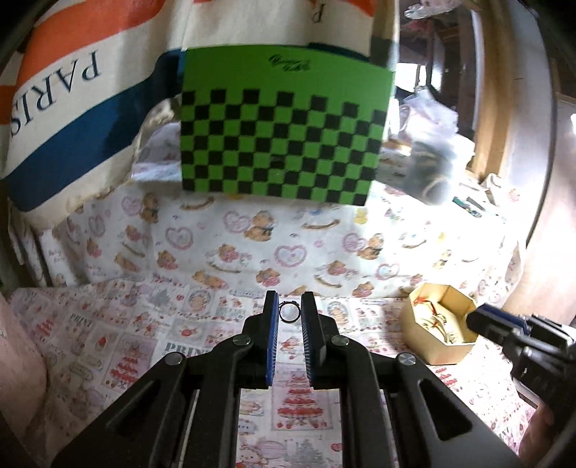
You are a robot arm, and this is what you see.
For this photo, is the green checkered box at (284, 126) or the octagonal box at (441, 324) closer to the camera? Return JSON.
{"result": "green checkered box"}
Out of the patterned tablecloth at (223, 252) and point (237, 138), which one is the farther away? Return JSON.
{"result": "patterned tablecloth at (223, 252)"}
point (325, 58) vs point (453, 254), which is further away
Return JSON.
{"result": "point (453, 254)"}
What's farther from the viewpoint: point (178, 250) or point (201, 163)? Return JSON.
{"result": "point (178, 250)"}
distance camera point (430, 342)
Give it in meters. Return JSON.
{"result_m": 0.194}
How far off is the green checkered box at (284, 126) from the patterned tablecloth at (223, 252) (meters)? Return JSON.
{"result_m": 0.155}
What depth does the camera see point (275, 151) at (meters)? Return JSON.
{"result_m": 0.171}
